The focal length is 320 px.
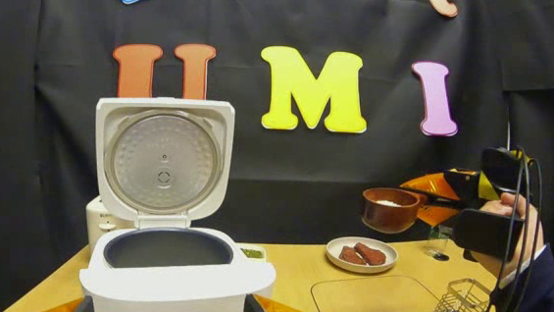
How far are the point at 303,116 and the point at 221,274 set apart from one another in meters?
0.722

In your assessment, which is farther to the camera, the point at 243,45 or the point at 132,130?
the point at 243,45

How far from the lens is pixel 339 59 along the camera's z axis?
3.241 feet

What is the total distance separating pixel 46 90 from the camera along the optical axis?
73.2 cm

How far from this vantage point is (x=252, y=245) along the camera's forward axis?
811 millimetres

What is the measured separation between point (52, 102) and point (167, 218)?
598 millimetres

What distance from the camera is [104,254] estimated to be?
14.37 inches

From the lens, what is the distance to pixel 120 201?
48.4 centimetres

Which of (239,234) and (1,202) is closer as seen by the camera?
(1,202)

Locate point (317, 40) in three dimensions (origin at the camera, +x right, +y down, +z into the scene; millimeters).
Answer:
(154, -424, 972)

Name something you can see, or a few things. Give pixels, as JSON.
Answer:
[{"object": "small wire chopstick holder", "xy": [459, 306]}, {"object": "clear shallow container", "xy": [378, 296]}]

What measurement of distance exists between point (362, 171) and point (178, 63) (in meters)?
0.680

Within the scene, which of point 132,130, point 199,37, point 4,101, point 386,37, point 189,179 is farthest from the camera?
point 386,37

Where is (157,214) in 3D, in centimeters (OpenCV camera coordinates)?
(-21.1, 12.0, 52.2)

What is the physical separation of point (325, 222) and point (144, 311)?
30.60 inches

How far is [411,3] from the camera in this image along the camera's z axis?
99.9 centimetres

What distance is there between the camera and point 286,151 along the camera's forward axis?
0.949m

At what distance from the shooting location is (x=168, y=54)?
856 mm
